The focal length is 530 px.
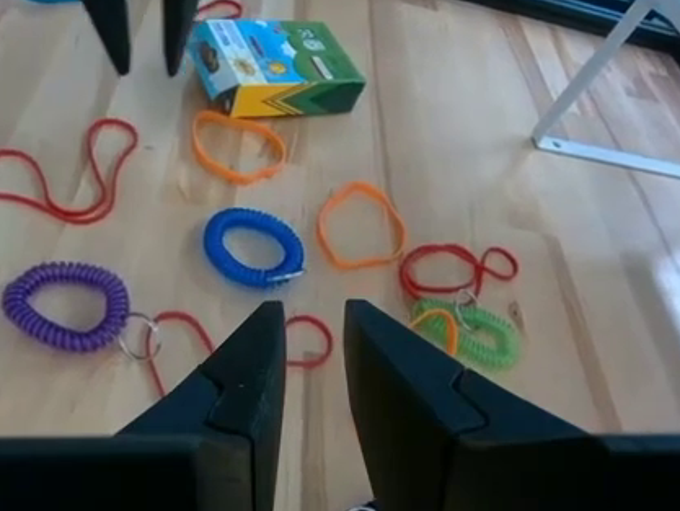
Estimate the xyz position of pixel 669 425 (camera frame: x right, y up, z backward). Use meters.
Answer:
(0.178, -0.092, -0.315)

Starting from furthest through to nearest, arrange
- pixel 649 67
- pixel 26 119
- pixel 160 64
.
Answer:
pixel 649 67, pixel 160 64, pixel 26 119

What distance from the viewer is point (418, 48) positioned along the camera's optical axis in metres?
0.468

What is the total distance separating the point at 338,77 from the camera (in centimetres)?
35.8

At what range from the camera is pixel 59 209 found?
26.5cm

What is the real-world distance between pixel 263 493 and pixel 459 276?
27.4 centimetres

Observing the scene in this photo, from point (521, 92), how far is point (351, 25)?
15.7 cm

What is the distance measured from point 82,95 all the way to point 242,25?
11.8 centimetres

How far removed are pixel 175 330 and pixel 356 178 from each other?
0.159 m

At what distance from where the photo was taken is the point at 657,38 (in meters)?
0.601

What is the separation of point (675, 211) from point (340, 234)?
0.284 m

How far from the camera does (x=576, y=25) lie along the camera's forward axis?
578mm

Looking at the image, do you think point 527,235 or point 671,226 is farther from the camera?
point 671,226

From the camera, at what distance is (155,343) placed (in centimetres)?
24.3

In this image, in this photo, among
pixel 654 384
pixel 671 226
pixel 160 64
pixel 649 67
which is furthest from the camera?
pixel 649 67

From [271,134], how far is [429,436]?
30.0 centimetres

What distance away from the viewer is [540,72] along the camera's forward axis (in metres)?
0.505

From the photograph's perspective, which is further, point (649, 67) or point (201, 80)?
point (649, 67)

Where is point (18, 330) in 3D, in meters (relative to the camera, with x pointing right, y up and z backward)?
(-0.145, -0.034, -0.224)

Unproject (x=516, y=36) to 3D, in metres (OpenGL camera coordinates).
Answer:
(0.169, 0.212, -0.533)

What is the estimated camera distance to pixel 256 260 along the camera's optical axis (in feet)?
0.945

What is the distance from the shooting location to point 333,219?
32.3 centimetres

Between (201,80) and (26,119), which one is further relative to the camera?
(201,80)
